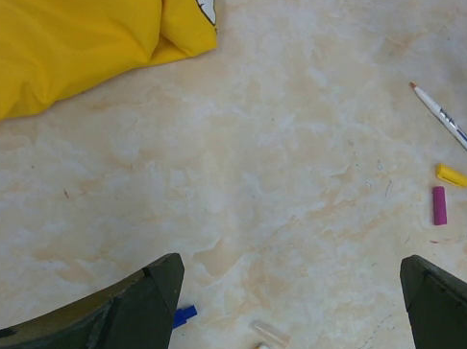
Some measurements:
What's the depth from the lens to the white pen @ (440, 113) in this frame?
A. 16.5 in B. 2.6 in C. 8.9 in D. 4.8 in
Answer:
A.
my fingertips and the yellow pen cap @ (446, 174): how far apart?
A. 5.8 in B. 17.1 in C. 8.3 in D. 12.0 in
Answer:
D.
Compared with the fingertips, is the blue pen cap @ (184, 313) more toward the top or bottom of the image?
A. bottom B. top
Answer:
A.
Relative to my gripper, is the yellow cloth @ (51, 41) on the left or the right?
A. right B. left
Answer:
B.
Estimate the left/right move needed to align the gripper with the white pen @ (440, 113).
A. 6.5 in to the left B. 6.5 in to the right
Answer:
B.
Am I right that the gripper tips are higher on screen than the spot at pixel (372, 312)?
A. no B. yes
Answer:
B.
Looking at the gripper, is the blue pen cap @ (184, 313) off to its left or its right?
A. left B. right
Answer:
A.
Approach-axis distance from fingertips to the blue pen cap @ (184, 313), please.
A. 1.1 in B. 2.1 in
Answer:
B.
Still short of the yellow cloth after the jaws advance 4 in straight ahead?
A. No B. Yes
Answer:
B.
